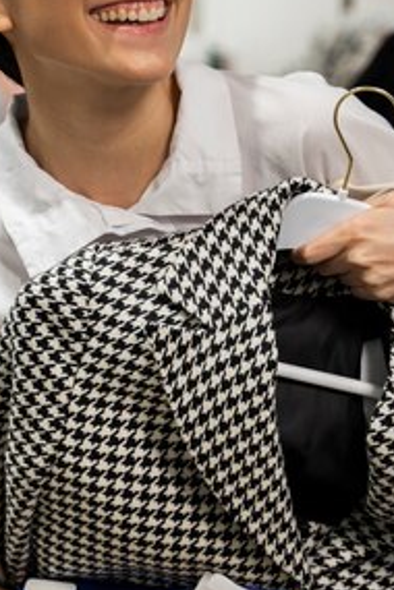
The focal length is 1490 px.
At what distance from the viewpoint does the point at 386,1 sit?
380 cm

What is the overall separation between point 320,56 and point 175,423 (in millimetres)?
2318

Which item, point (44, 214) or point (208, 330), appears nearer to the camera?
point (208, 330)

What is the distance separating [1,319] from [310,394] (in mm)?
295

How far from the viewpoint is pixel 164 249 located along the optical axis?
46.8 inches

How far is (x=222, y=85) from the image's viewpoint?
4.64 feet

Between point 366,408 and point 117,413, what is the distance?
20cm

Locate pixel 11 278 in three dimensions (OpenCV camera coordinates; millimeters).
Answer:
(-168, -15, 1347)

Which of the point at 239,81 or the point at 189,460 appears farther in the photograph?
the point at 239,81

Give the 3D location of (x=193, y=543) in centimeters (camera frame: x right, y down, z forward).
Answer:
(0, 20, 121)

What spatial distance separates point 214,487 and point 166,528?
7cm

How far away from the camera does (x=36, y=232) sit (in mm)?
1325

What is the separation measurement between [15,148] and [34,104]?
0.15 ft

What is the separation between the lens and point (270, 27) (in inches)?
161

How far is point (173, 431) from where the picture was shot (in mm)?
1182

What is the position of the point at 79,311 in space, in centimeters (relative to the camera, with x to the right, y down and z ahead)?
(-9, 1, 116)

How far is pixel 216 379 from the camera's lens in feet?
3.71

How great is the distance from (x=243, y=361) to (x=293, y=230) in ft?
0.44

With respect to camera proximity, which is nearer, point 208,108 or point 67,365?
point 67,365

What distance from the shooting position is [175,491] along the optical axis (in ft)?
3.93

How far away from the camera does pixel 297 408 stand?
3.88 ft
